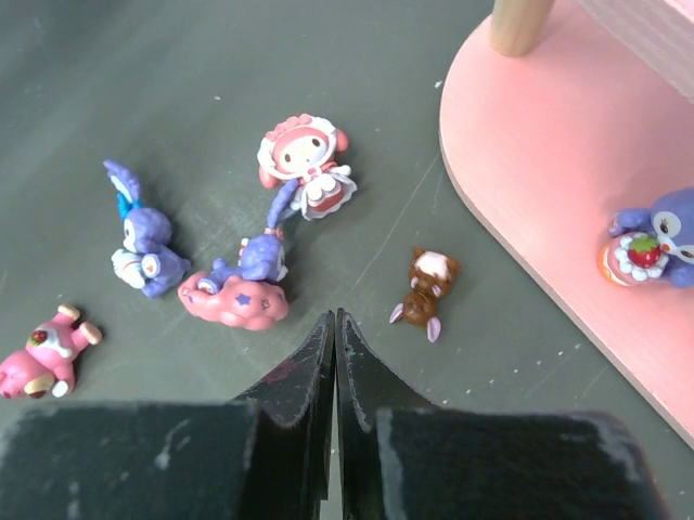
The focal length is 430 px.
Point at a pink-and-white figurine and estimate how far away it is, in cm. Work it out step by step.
Position in the image: (299, 151)
Opposite edges: (273, 129), (345, 201)
Size in the image = √((345 - 273)² + (201 - 129)²) = 102 px
True size ≈ 6.3 cm
Depth = focal length · true size / size in the image = 430 · 6.3 / 102 = 26.6 cm
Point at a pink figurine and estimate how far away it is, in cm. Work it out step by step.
Position in the image: (37, 368)
Opposite edges: (28, 340), (74, 386)
Size in the image = √((74 - 28)² + (386 - 340)²) = 65 px
True size ≈ 4.3 cm
Depth = focal length · true size / size in the image = 430 · 4.3 / 65 = 28.4 cm
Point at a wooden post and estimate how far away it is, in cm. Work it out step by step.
Position in the image: (518, 21)
Opposite edges: (491, 28), (542, 28)
Size in the image = 542 - 491 = 51 px
True size ≈ 2.8 cm
Depth = focal length · true size / size in the image = 430 · 2.8 / 51 = 23.6 cm
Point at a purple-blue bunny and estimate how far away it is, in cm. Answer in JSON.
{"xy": [666, 221], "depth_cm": 18.9}
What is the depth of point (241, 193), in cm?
29.8
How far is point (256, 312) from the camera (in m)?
0.232
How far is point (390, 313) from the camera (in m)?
0.269
